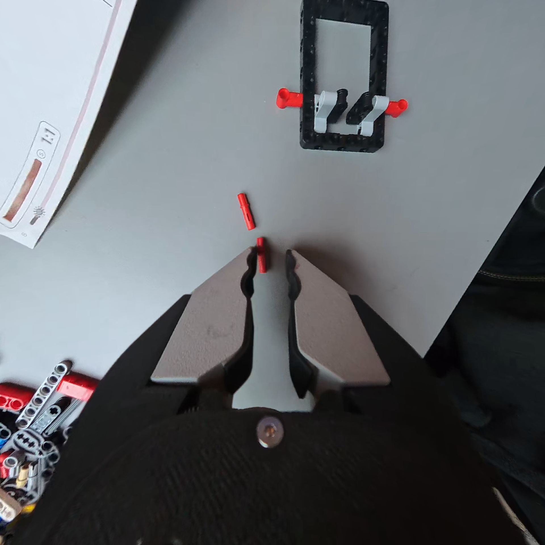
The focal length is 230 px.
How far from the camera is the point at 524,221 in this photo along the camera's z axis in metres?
0.185

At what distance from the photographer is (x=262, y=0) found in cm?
14.1

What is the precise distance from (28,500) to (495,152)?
40.0cm

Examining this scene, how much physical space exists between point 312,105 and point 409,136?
75 mm

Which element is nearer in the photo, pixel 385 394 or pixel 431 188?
pixel 385 394

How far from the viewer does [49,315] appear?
141mm

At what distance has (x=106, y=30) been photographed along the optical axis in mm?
109

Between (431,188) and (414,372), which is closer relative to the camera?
(414,372)

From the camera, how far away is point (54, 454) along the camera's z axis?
14.4 centimetres

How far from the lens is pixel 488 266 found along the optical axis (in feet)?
0.623

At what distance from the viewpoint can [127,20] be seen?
0.107 metres

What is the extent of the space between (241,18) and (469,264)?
232mm

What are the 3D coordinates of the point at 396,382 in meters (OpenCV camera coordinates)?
(0.034, 0.030, 0.063)

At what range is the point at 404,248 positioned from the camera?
6.69 inches

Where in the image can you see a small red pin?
(261, 255)

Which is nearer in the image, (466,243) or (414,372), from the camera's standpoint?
(414,372)

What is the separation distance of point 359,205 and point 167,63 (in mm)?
149

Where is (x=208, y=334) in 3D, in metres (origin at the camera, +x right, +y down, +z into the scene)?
(-0.022, 0.021, 0.077)
